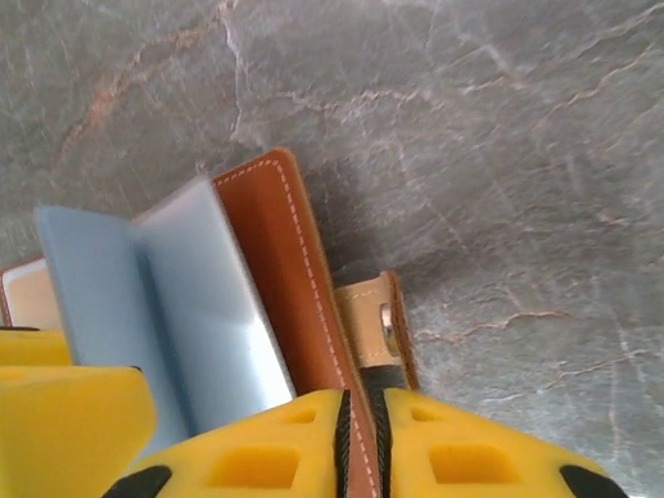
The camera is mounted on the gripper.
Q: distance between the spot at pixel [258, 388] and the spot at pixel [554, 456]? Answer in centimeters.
7.7 centimeters
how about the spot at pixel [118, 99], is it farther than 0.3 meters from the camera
no
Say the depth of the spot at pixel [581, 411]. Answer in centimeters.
12.8 centimeters
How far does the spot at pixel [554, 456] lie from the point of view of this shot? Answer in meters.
0.066 meters
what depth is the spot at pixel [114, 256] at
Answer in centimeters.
14.2 centimeters
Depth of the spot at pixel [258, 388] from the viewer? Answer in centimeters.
12.6 centimeters
